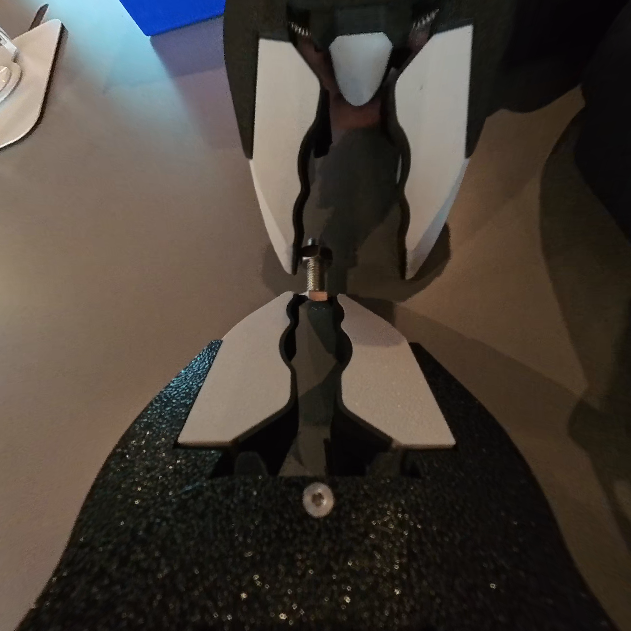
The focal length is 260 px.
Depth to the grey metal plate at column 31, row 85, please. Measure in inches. roughly 12.3in
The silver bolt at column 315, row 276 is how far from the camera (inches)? roughly 5.4in
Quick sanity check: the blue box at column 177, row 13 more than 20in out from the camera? no
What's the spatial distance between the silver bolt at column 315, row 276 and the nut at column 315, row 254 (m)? roughly 0.012m
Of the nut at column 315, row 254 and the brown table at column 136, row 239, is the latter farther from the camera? yes
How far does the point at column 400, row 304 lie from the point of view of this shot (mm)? roughly 141mm
